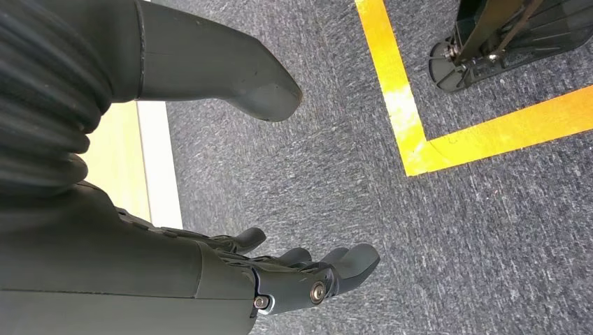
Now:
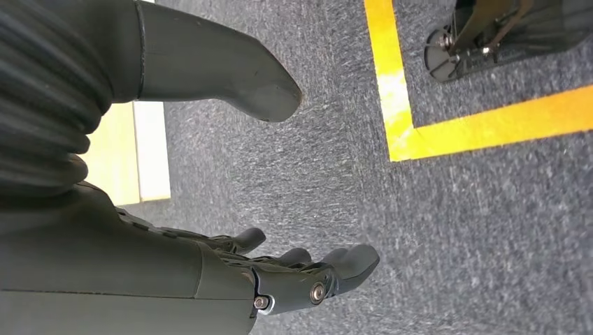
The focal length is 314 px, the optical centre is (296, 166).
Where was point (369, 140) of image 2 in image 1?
[382, 157]
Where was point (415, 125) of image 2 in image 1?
[428, 138]
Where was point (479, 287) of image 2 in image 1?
[520, 301]
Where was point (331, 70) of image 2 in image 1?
[336, 92]
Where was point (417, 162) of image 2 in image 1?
[434, 174]
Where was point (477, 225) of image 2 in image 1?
[507, 234]
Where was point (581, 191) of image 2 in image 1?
out of view
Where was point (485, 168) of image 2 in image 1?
[507, 174]
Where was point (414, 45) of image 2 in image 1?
[417, 60]
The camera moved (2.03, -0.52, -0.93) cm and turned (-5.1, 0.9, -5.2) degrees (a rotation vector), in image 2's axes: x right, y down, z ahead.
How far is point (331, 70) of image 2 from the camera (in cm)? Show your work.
In image 1: (336, 92)
Lens distortion: small
Without the rotation = (336, 92) rotated by (5.1, -0.9, 5.2) degrees = (340, 66)
Parallax in x = 340 − 331 = 9 px, too small to triangulate
Depth ≈ 73.8 cm
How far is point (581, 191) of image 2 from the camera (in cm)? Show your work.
In image 1: out of view, so can't triangulate
Depth ≈ 46.3 cm
